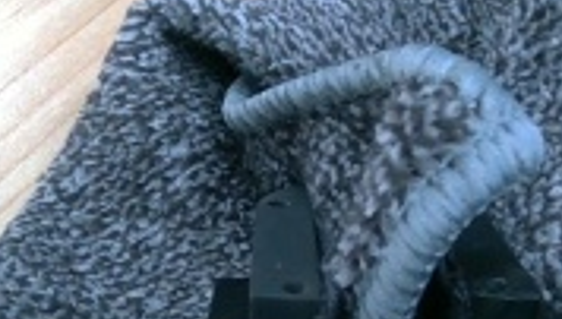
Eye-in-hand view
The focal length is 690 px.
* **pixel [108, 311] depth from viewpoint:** 98mm
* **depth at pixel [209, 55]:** 119mm
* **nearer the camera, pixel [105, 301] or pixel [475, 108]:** pixel [475, 108]
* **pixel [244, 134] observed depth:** 112mm
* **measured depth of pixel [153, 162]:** 109mm
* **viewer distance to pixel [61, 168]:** 108mm
